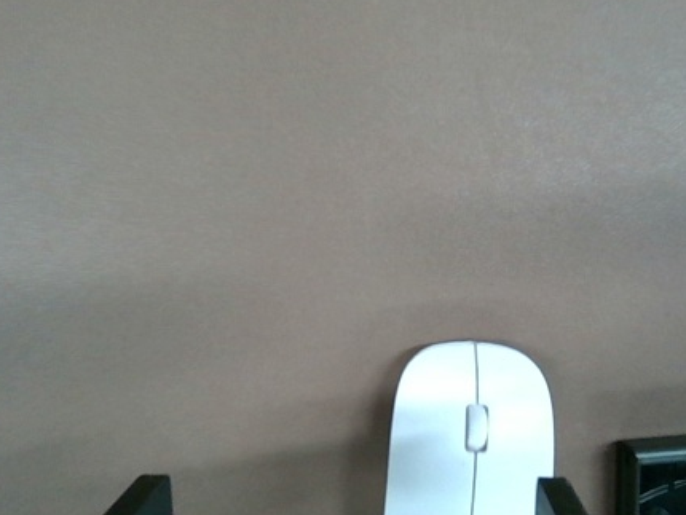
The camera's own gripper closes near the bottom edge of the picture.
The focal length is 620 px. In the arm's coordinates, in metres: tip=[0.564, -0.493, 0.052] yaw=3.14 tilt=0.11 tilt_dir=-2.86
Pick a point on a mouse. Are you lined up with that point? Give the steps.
Mouse: at (471, 448)
Where the gripper would land: (347, 443)
Error right in the picture: about 0.040 m
Error up in the picture: about 0.004 m
Picture right, in the arm's axes = (cos(yaw), sin(yaw)) = (cos(3.14), sin(3.14)) = (-1.000, 0.002)
Picture up, in the arm's axes = (-sin(yaw), cos(yaw)) = (-0.002, -1.000)
Move = error right * picture right + error up * picture up = 0.040 * (-1.000, 0.002) + 0.004 * (-0.002, -1.000) = (-0.040, -0.004) m
Goal = tip + move = (0.564, -0.493) + (-0.040, -0.004) = (0.524, -0.497) m
Distance to move = sqrt((-0.040)^2 + (-0.004)^2) = 0.040 m
Lined up (within 0.02 m)? 0.040 >= 0.02, so no
